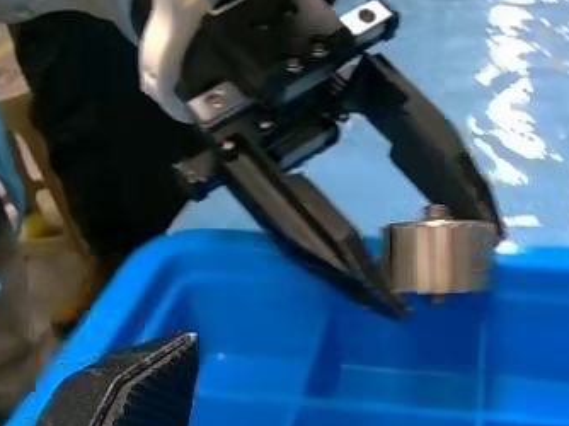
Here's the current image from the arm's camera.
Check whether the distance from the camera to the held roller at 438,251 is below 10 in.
yes
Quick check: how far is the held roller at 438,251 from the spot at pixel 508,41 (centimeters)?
41.5 cm
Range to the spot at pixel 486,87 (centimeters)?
48.5 cm
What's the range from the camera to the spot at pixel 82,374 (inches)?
3.2 in
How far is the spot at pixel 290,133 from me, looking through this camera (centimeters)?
22.8 cm
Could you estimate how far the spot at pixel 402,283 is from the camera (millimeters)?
203 mm
